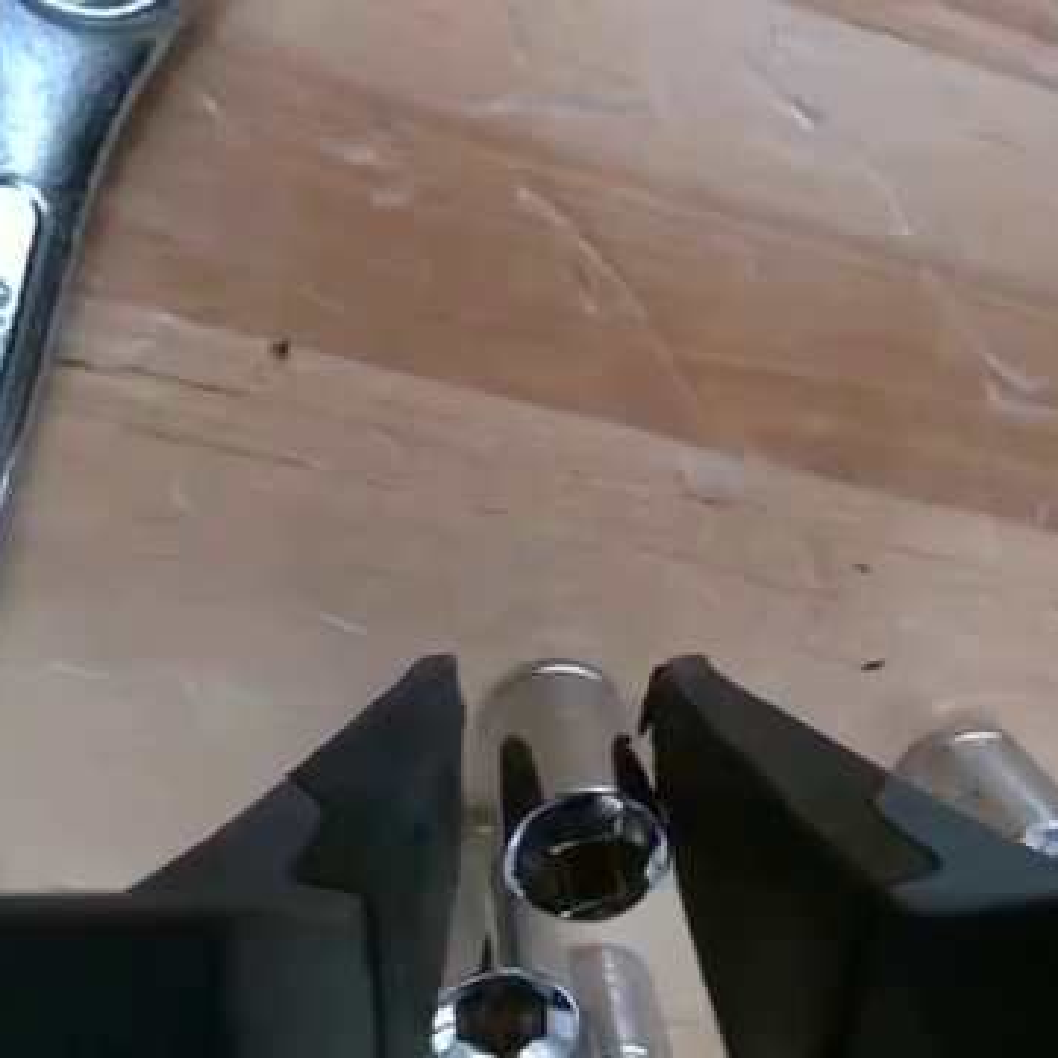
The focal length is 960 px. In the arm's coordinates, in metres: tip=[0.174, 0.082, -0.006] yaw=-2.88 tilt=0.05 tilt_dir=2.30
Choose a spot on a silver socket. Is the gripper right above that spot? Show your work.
Silver socket: at (553, 800)
Going straight down, the gripper lands at: (569, 695)
Gap right in the picture ≈ -0.003 m
Gap up in the picture ≈ -0.002 m
Picture right, in the arm's axes = (cos(yaw), sin(yaw)) = (cos(-2.88), sin(-2.88)) = (-0.966, -0.259)
Picture up, in the arm's axes = (-sin(yaw), cos(yaw)) = (0.259, -0.966)
Move = gap right · picture right + gap up · picture up = -0.003 · (-0.966, -0.259) + (-0.002) · (0.259, -0.966) = (0.002, 0.003) m
Goal = tip + move = (0.174, 0.082) + (0.002, 0.003) = (0.176, 0.085) m
Length of the move = √(0.002² + 0.003²) = 0.004 m
Lined up (within 0.02 m)? 0.004 < 0.02, so yes
